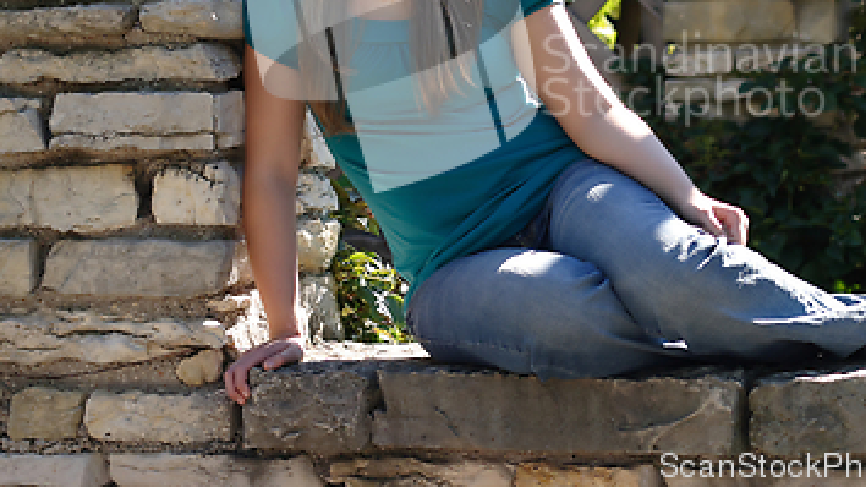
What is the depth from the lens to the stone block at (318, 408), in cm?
464.6
